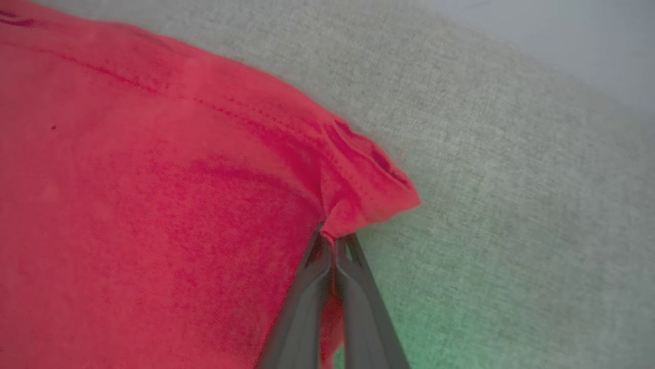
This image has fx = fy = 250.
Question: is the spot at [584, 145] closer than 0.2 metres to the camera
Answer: yes

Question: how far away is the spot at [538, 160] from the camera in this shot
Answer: 10.8 centimetres

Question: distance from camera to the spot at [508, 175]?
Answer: 10.6 centimetres

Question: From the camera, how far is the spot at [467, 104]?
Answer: 11.1 centimetres

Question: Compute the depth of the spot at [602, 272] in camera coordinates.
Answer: 10.0 centimetres

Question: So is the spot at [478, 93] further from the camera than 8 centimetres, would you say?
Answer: yes

